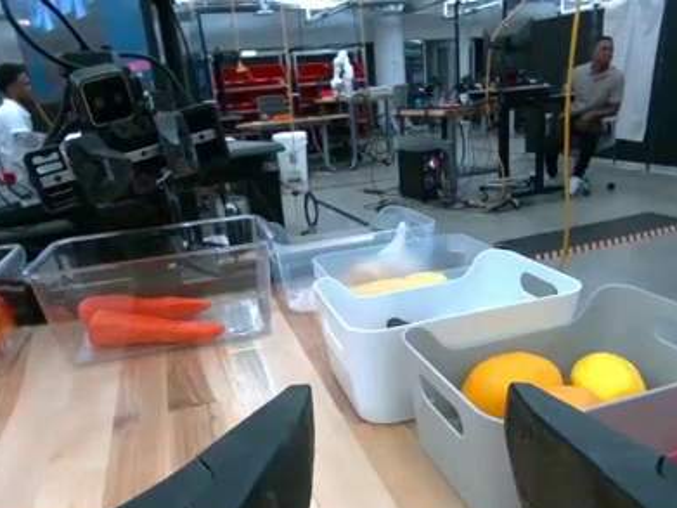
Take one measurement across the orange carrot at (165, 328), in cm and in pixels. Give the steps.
Real size ≈ 13.4 cm
Edges: (89, 328), (224, 328)
Size in pixels = 224 - 89 = 135 px
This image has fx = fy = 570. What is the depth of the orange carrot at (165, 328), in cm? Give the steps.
Distance = focal length · real size / size in pixels = 570 · 13.4 / 135 = 56.6 cm
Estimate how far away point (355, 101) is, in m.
5.010
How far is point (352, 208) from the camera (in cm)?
477.4
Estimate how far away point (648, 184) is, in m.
5.325
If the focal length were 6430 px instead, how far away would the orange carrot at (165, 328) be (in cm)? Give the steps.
Distance = focal length · real size / size in pixels = 6430 · 13.4 / 135 = 638.2 cm
